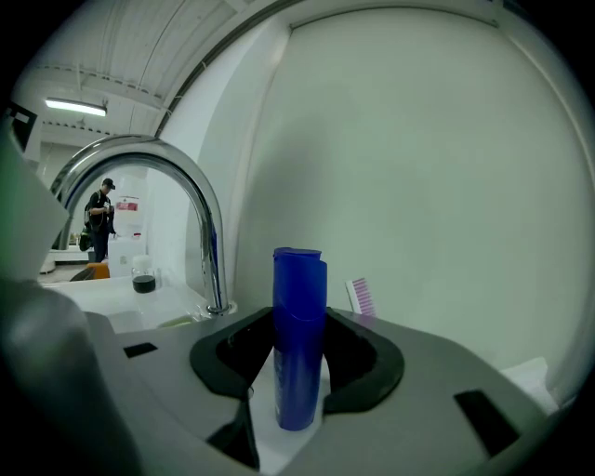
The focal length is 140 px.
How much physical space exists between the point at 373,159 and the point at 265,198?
0.935ft

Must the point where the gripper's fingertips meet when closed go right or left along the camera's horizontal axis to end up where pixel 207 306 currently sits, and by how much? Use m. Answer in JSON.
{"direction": "left", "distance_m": 0.094}

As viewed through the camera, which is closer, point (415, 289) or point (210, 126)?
point (415, 289)

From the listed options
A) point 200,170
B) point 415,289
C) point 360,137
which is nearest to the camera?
point 200,170

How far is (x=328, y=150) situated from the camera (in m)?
0.30

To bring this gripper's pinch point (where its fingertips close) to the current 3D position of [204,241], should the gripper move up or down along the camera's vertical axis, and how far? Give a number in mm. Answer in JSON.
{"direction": "up", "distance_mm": 49}

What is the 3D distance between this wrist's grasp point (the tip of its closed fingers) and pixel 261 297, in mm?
303

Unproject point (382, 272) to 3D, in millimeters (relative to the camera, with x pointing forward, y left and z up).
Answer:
(241, -161, -69)

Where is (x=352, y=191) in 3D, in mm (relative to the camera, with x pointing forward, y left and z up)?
(272, -112, 92)

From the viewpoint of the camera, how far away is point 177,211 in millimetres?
345

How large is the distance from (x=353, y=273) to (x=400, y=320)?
13.6 cm

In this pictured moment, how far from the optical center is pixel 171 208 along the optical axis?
1.256ft

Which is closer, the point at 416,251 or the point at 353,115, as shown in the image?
the point at 416,251

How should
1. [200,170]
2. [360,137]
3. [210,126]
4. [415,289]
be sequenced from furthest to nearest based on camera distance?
[210,126]
[360,137]
[415,289]
[200,170]

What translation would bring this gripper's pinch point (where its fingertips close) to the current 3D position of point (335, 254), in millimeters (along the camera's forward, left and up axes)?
(178, -83, 17)

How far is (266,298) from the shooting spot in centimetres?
36.2

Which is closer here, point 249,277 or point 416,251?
point 416,251

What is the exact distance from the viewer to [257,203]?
392 millimetres

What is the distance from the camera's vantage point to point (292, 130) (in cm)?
35.1

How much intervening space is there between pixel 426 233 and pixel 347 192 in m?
0.17

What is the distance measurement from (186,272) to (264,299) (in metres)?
0.22

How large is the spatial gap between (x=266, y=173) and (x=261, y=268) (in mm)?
272

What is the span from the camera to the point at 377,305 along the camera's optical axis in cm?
23.9

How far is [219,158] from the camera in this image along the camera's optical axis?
1.152 feet

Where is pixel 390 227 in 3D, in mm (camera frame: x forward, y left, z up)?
(237, -174, 18)

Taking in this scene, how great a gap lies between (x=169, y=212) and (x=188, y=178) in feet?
1.57

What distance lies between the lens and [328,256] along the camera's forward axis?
0.951 feet
